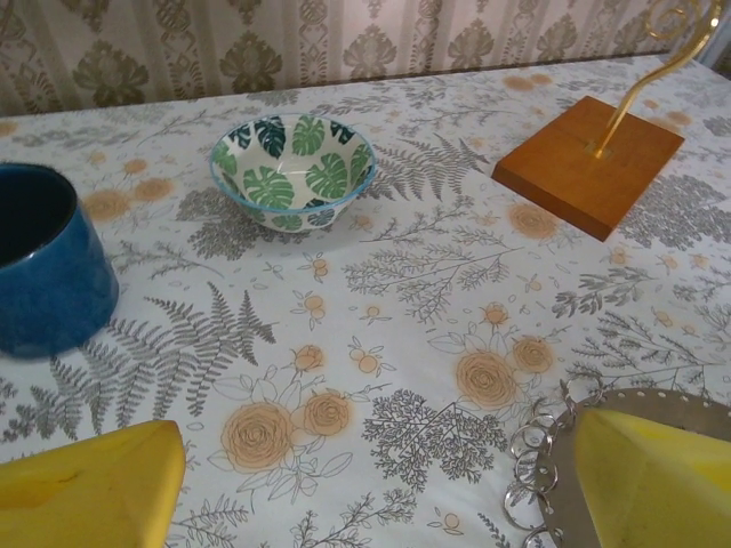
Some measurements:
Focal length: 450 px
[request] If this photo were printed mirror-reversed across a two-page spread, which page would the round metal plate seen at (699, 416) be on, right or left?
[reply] Left.
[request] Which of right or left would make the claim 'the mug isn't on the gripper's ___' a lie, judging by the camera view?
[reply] Left.
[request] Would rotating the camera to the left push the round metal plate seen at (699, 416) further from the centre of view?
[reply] Yes.
